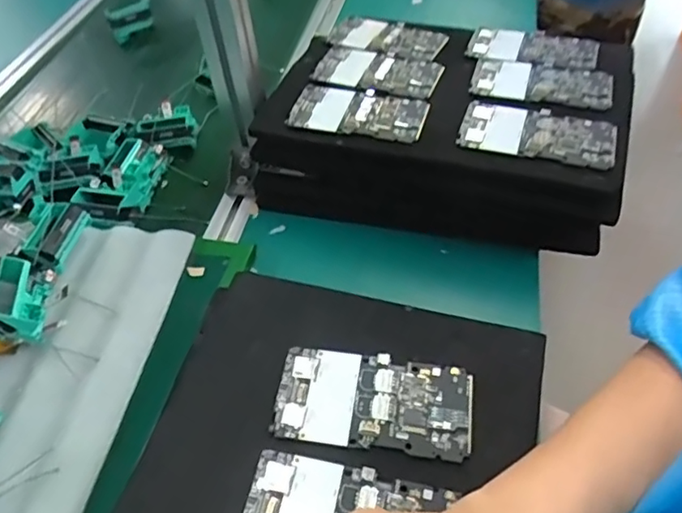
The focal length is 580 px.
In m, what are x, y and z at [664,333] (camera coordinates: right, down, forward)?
(0.190, 0.045, 0.345)

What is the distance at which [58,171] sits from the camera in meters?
0.61

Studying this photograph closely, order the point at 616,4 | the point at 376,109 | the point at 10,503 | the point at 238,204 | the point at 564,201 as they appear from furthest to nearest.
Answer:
the point at 616,4 > the point at 238,204 > the point at 376,109 > the point at 564,201 > the point at 10,503

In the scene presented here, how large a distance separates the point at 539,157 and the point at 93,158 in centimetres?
47.3

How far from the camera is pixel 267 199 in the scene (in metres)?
0.61

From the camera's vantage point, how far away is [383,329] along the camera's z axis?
0.43 metres

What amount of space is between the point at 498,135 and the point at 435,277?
0.485 ft

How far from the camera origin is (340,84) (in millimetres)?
582

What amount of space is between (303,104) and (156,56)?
1.233 feet

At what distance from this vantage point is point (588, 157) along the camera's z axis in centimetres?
48.6

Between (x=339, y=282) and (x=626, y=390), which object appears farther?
(x=339, y=282)

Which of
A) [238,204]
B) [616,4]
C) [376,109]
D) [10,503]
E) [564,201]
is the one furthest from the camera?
[616,4]

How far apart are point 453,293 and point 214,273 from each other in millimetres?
236

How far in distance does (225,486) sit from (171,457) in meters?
0.04

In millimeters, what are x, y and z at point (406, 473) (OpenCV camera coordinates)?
(40, 134, 360)

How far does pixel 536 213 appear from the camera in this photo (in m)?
0.50

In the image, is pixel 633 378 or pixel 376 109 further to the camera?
pixel 376 109

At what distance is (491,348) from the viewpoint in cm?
41.7

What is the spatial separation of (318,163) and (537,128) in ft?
0.66

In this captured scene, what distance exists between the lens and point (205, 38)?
1.700 ft

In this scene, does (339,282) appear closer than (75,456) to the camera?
No

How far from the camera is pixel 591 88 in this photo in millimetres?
540

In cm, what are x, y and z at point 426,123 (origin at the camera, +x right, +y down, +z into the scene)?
(7.9, -12.2, 52.8)
